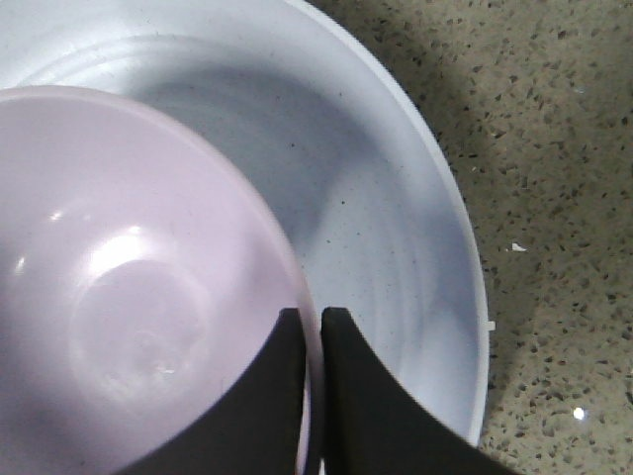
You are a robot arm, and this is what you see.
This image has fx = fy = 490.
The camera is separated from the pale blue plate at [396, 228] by 5.5 inches.
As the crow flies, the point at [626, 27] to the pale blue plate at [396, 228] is 3.6 inches.
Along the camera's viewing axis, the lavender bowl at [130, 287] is 6.1 inches out.
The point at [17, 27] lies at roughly 6.6 inches from the camera.
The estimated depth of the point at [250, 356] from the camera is 5.5 inches.
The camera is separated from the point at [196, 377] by 5.9 inches.
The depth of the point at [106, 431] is 6.0 inches.
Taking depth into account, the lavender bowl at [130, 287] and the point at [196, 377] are 1.4 inches apart.
